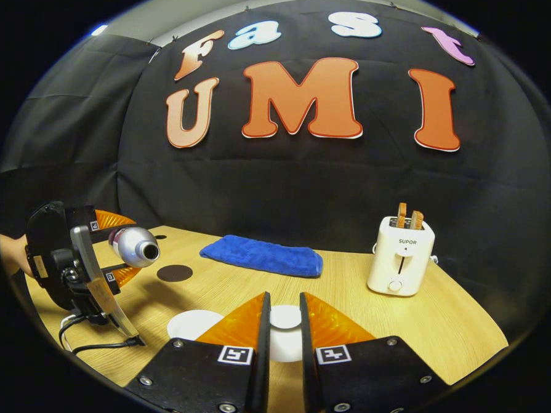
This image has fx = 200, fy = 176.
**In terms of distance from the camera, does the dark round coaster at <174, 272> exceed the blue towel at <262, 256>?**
no

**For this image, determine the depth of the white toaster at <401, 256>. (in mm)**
~299 mm

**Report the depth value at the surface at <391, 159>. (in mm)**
~445 mm

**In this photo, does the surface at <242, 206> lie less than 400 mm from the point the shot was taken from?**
no

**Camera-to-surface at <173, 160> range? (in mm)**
~742 mm

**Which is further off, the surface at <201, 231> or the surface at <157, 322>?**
the surface at <201, 231>

